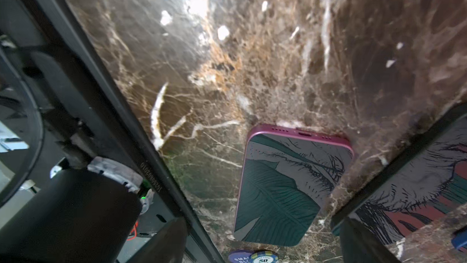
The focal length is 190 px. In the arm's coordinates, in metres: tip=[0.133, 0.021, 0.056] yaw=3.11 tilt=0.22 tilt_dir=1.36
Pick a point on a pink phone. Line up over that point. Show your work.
Pink phone: at (297, 162)
Where the gripper would land: (264, 155)
Gap right in the image ≈ 0.024 m
Gap up in the image ≈ -0.005 m
Image right, in the arm's axes = (cos(yaw), sin(yaw)) = (cos(3.11), sin(3.11)) = (-1.000, 0.032)
Image up, in the arm's axes = (-sin(yaw), cos(yaw)) = (-0.032, -1.000)
Move = gap right × image right + gap up × image up = 0.024 × (-1.000, 0.032) + (-0.005) × (-0.032, -1.000) = (-0.024, 0.006) m
Target = tip + move = (0.133, 0.021) + (-0.024, 0.006) = (0.109, 0.027) m
Distance to move = √((-0.024)² + 0.006²) = 0.025 m
Already lined up (within 0.02 m)? 0.025 ≥ 0.02, so no
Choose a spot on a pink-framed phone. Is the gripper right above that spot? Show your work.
Pink-framed phone: at (333, 142)
Where the gripper would land: (264, 155)
Gap right in the image ≈ 0.044 m
Gap up in the image ≈ 0.013 m
Image right, in the arm's axes = (cos(yaw), sin(yaw)) = (cos(3.11), sin(3.11)) = (-1.000, 0.032)
Image up, in the arm's axes = (-sin(yaw), cos(yaw)) = (-0.032, -1.000)
Move = gap right × image right + gap up × image up = 0.044 × (-1.000, 0.032) + 0.013 × (-0.032, -1.000) = (-0.044, -0.012) m
Target = tip + move = (0.133, 0.021) + (-0.044, -0.012) = (0.089, 0.009) m
Distance to move = √((-0.044)² + (-0.012)²) = 0.046 m
Lined up (within 0.02 m)? 0.046 ≥ 0.02, so no
